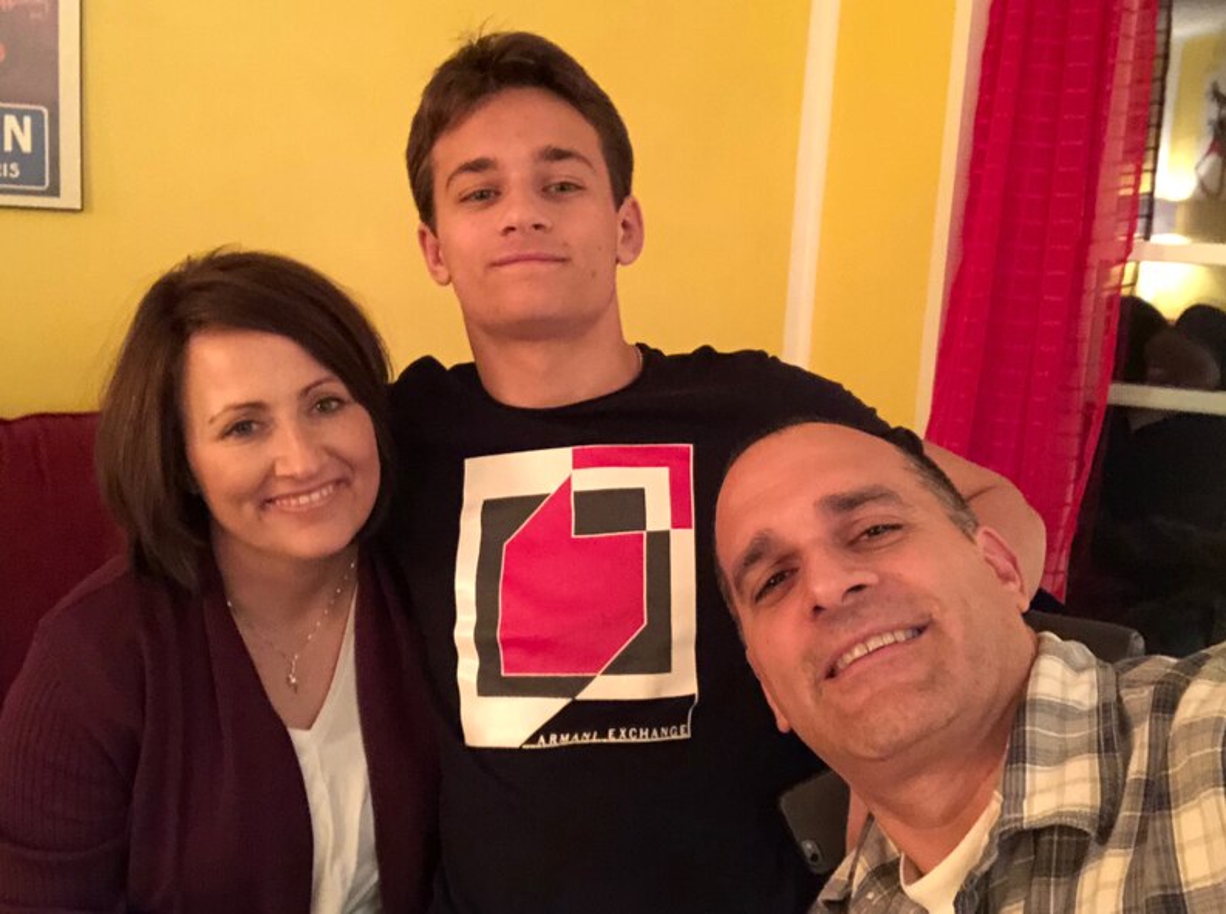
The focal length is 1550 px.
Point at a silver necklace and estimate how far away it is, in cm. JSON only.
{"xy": [309, 634], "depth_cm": 109.1}
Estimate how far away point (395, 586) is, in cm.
111.1
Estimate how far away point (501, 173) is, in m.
1.09
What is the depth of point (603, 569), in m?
1.06
